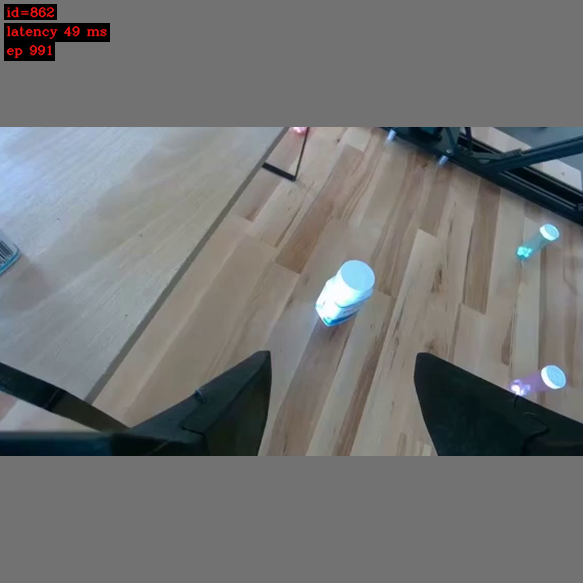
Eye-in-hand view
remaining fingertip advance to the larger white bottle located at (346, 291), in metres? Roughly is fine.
Approximately 0.24 meters
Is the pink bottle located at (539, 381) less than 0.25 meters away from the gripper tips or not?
No
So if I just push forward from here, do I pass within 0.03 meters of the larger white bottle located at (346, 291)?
No
